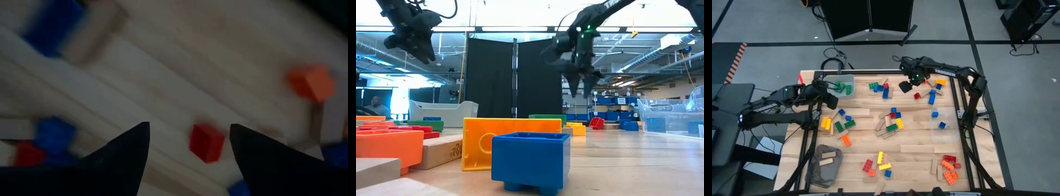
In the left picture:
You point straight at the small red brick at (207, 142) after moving 2.2 centimeters right and 5.2 centimeters down.
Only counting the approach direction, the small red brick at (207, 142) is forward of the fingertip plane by 6.2 centimeters.
